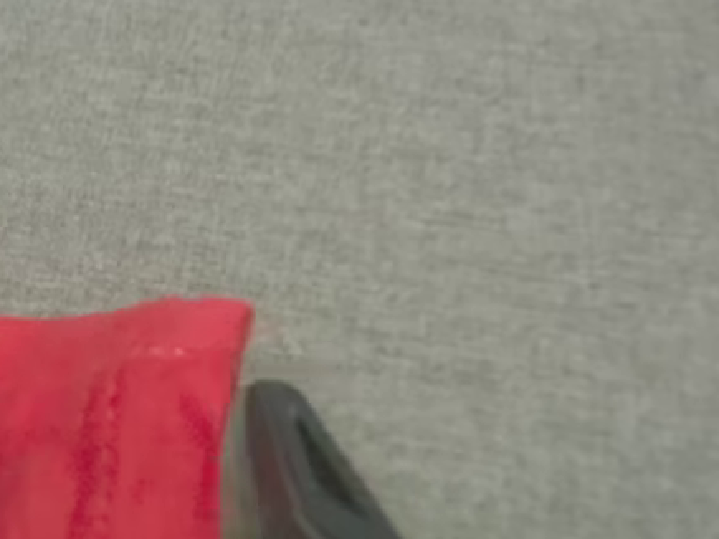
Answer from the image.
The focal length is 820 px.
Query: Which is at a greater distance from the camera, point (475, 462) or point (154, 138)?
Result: Point (154, 138), it's more distant.
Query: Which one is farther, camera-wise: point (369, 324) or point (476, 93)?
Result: Point (476, 93) is further away.
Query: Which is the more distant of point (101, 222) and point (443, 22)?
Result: Point (443, 22) is more distant.
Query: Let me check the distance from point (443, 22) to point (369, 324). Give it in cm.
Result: About 6.4 cm apart.
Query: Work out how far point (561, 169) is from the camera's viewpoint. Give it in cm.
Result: Depth: 14.1 cm.
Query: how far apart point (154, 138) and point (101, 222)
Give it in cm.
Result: Looks like 1.9 cm.
